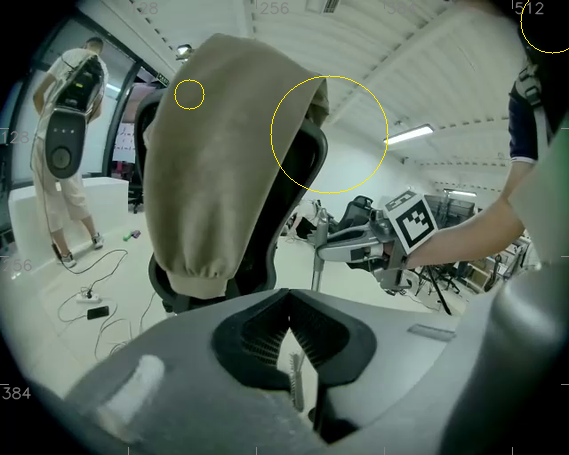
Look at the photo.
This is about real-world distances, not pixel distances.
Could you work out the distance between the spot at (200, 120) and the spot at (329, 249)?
26.5 cm
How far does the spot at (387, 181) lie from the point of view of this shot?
315.7 cm
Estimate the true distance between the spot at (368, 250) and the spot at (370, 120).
345.4 cm
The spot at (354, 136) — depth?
275.0 cm
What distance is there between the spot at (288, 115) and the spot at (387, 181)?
425.5 cm
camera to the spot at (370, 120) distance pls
215.6 cm
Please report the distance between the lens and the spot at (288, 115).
16.8 cm
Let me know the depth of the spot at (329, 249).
21.7 cm
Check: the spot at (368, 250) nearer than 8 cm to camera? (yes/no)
no
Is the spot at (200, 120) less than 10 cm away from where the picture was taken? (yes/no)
no
